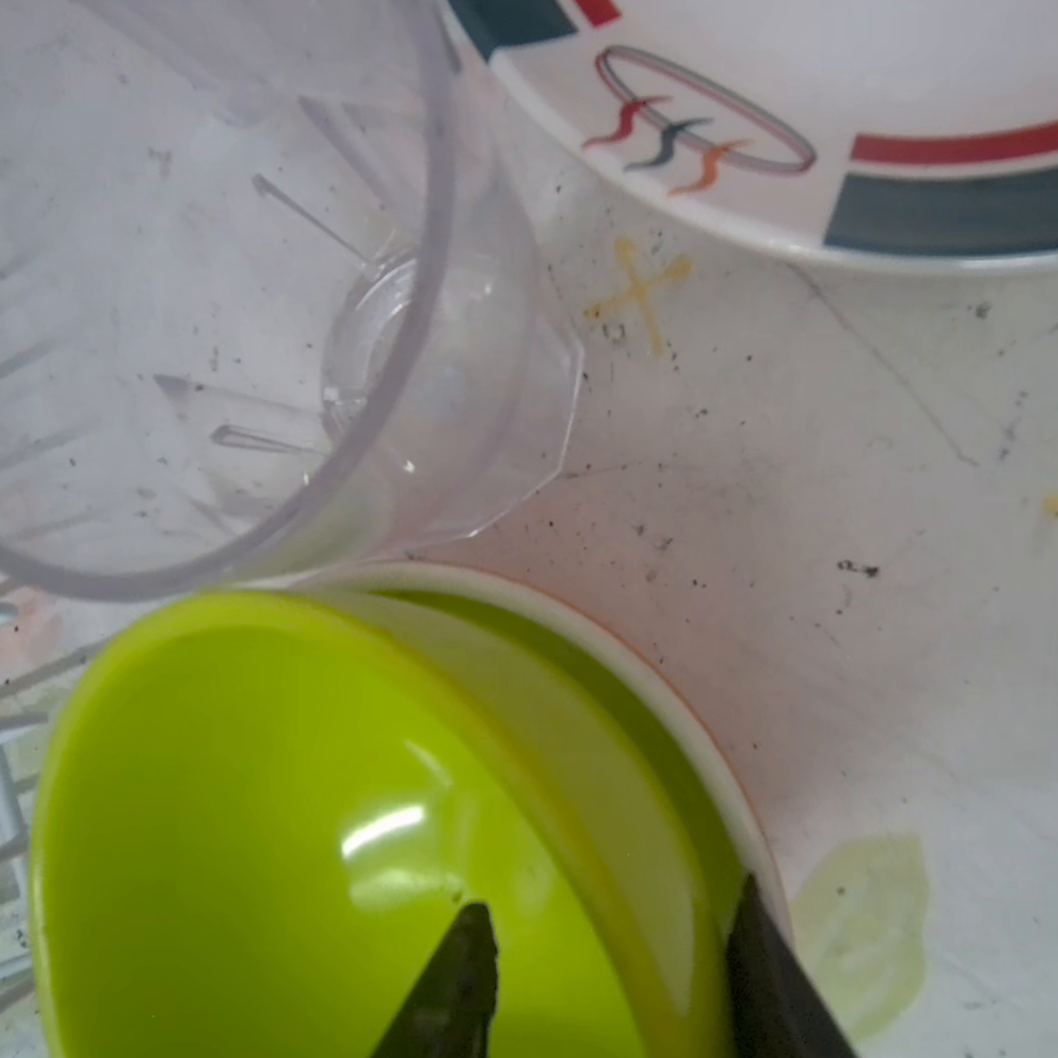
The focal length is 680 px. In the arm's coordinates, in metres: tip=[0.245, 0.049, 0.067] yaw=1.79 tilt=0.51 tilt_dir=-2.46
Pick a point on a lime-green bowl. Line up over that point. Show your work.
Lime-green bowl: pixel (288, 857)
Where the gripper would land: (665, 788)
Offset right in the image ≈ -0.064 m
Offset up in the image ≈ -0.002 m
Image right, in the arm's axes = (cos(yaw), sin(yaw)) = (cos(1.79), sin(1.79)) = (-0.217, 0.976)
Image up, in the arm's axes = (-sin(yaw), cos(yaw)) = (-0.976, -0.217)
Move = offset right × image right + offset up × image up = -0.064 × (-0.217, 0.976) + (-0.002) × (-0.976, -0.217) = (0.016, -0.062) m
Target = tip + move = (0.245, 0.049) + (0.016, -0.062) = (0.261, -0.013) m
Length of the move = √(0.016² + (-0.062)²) = 0.064 m
Lined up to begin with (within 0.02 m)? 0.064 ≥ 0.02, so no
